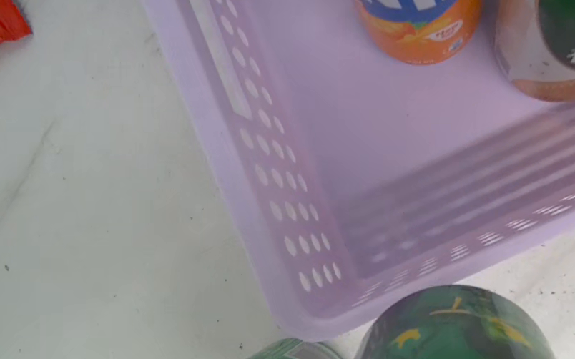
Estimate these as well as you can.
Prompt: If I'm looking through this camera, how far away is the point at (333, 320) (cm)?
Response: approx. 18 cm

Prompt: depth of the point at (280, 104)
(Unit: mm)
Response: approx. 271 mm

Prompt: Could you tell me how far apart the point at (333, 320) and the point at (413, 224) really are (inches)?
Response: approx. 3 in

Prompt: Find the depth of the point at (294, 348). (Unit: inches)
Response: approx. 9 in

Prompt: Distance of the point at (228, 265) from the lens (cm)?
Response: approx. 28 cm

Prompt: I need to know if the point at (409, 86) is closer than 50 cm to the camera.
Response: yes

